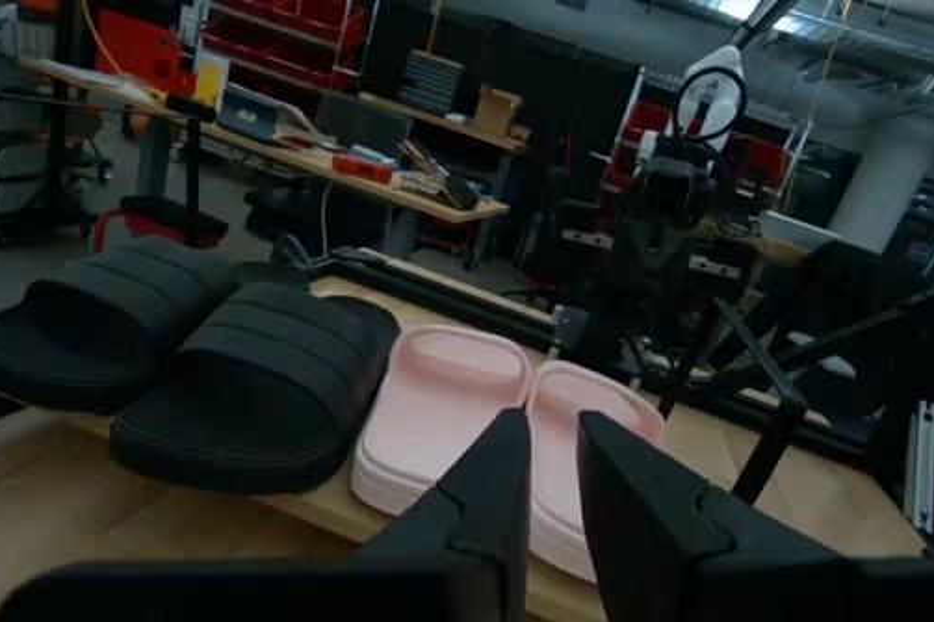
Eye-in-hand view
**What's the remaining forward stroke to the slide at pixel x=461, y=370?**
30.9 centimeters

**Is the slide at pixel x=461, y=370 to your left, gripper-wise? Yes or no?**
yes

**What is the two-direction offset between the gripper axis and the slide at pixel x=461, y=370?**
left: 3.9 centimeters; down: 11.5 centimeters

